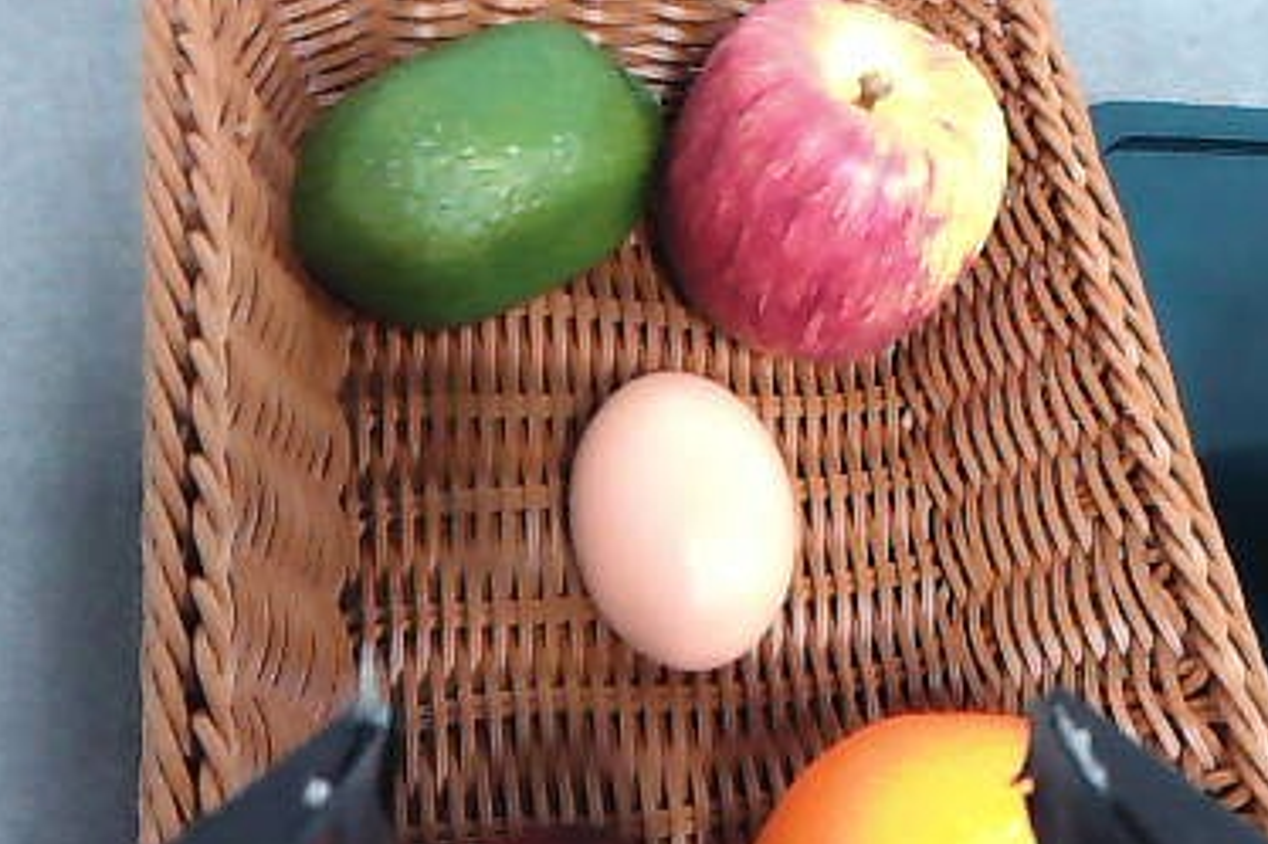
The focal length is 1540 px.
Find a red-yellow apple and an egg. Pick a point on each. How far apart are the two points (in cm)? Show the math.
Red-yellow apple: at (839, 154), depth ≈ 30.0 cm
Egg: at (679, 479), depth ≈ 29.6 cm
Difference across the image ≈ 7.0 cm
Depth difference = 30.0 - 29.6 = 0.4 cm
Straight-line distance = √(difference across the image² + depth difference²) = √(7.0² + 0.4²) = 7.0 cm
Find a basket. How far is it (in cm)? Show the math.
Pixel: (350, 476)
Edges: (147, 381), (1174, 390)
Span in the image = √((1174 - 147)² + (390 - 381)²) = 1027 px
Actual span ≈ 20.0 cm
Distance from the camera = focal length · actual span / span in the image = 1540 · 20.0 / 1027 = 30.0 cm
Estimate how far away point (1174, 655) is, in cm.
30.0
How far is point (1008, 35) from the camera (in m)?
0.361
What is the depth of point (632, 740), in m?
0.306
